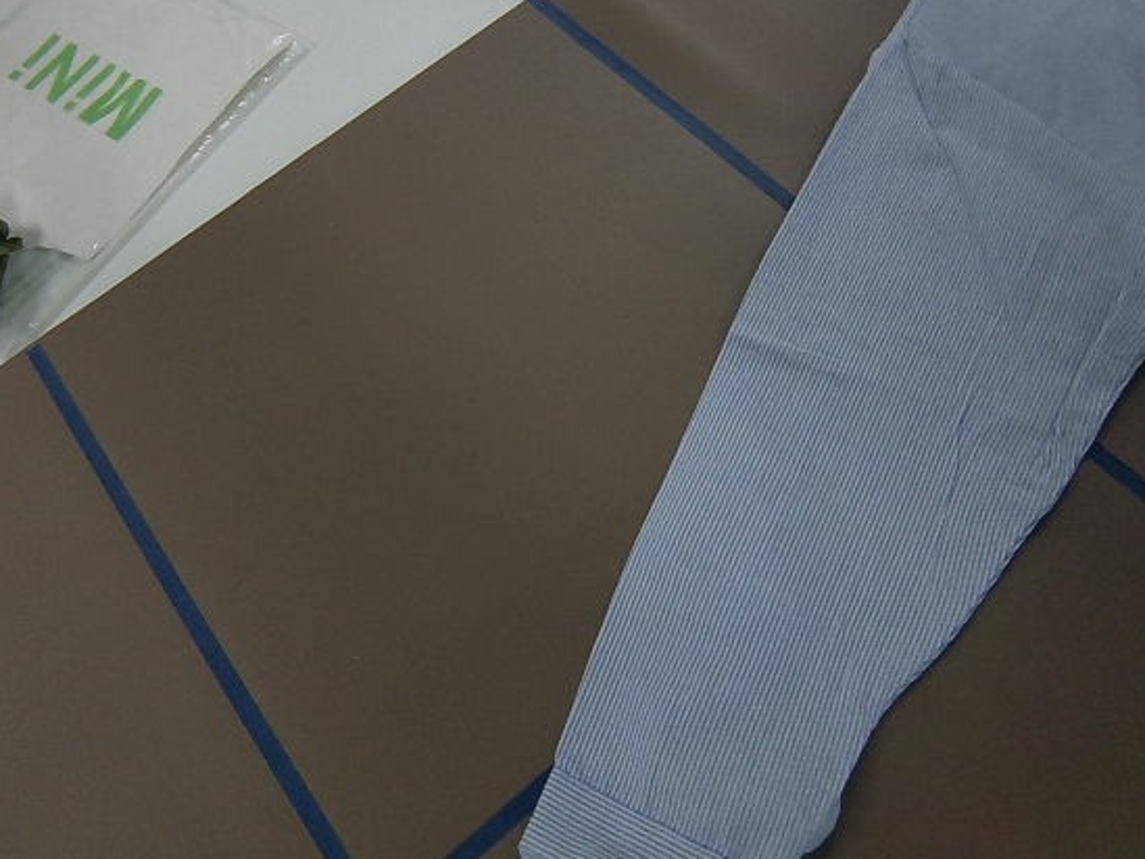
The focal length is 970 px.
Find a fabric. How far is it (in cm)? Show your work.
Pixel: (993, 238)
Endpoints: (744, 299), (1068, 475)
Apparent size = sqrt((1068 - 744)^2 + (475 - 299)^2) = 369 px
Actual size ≈ 18.3 cm
Distance from the camera = focal length * actual size / apparent size = 970 * 18.3 / 369 = 48.1 cm
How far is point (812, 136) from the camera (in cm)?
58.2
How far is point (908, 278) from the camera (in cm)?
53.0
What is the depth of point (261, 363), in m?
0.566
